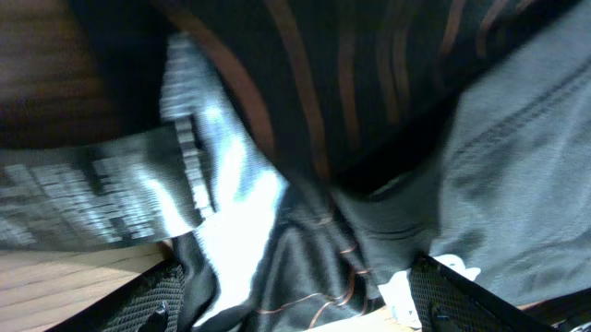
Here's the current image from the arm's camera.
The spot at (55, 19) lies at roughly 4.8 cm from the camera.
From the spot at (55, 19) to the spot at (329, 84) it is 5.0 cm.
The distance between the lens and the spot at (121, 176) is 6.4 cm.
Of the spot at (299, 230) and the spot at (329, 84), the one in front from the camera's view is the spot at (329, 84).
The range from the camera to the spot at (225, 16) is 5.3 cm.
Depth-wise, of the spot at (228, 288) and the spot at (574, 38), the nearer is the spot at (574, 38).
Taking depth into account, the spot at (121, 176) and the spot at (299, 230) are 5.3 cm apart.
